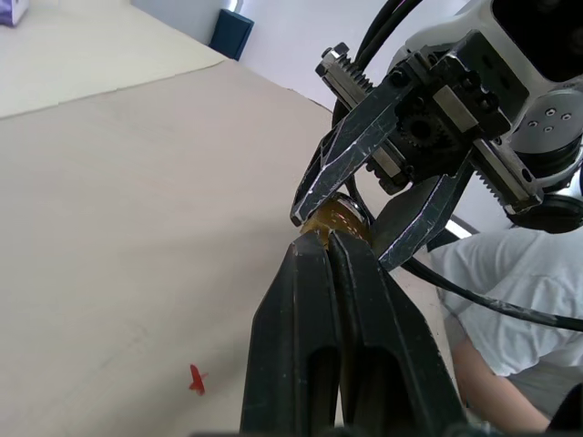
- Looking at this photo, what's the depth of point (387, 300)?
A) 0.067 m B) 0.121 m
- A
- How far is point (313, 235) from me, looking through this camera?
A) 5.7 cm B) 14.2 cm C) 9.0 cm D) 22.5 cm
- C
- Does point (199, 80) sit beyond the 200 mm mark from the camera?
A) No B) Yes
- B
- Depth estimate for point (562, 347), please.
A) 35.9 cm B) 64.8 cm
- B
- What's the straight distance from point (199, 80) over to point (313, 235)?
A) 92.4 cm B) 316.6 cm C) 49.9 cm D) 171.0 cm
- C
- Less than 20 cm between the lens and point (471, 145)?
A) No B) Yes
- B
